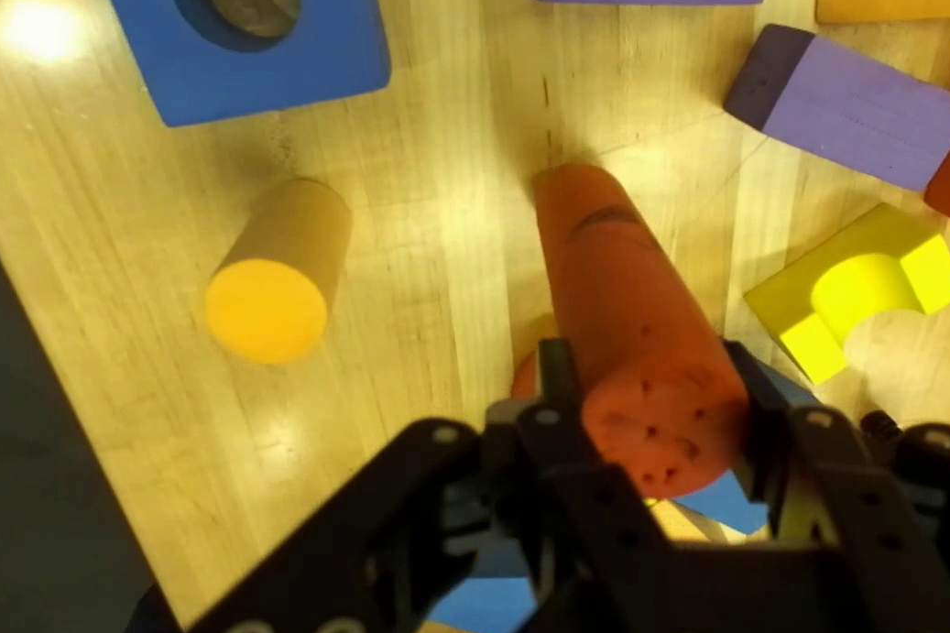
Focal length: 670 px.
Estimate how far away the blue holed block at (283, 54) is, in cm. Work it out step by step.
Physical size ≈ 7.7 cm
Edges: (133, 54), (387, 54)
Size in pixels = 387 − 133 = 254 px
Distance = focal length × physical size ÷ size in pixels = 670 × 7.7 ÷ 254 = 20.3 cm
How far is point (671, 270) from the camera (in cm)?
17.5
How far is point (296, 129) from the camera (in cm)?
25.8
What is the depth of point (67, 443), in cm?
134.0
